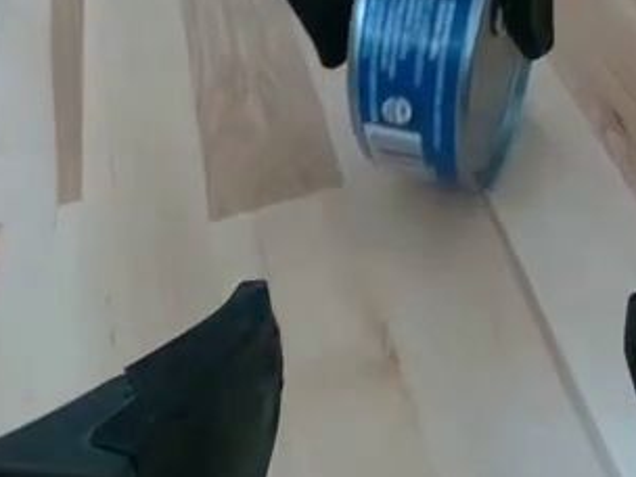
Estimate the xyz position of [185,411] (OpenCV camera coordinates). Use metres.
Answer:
(-0.013, 0.017, 0.071)

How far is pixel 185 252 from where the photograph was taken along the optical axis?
0.227 meters

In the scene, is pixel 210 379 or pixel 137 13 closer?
pixel 210 379

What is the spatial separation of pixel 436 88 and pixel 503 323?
0.235ft

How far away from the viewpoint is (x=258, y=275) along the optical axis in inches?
8.51

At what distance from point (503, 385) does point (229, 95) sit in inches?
6.03

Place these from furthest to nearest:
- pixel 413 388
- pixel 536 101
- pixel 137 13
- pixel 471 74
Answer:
pixel 137 13 > pixel 536 101 > pixel 413 388 > pixel 471 74

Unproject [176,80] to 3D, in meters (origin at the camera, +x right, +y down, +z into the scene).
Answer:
(-0.055, -0.063, 0.276)

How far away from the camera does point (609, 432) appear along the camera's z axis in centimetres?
16.7

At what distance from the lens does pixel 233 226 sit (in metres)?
0.229

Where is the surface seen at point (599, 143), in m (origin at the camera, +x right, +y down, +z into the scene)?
(0.095, -0.032, 0.218)

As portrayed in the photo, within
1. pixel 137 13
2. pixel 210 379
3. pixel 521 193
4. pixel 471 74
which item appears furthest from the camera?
pixel 137 13

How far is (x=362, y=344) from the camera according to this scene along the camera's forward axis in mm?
195

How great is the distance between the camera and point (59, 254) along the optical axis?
0.237 metres

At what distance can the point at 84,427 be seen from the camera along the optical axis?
6.6 cm

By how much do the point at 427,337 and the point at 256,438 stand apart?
0.351ft

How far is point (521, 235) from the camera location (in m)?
0.204

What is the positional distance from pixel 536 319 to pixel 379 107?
7.5 cm

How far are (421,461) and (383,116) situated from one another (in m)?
0.089

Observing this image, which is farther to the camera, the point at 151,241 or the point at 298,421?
the point at 151,241

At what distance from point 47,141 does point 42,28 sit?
7.5cm

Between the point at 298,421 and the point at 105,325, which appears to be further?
the point at 105,325

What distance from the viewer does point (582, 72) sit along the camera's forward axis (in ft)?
0.780
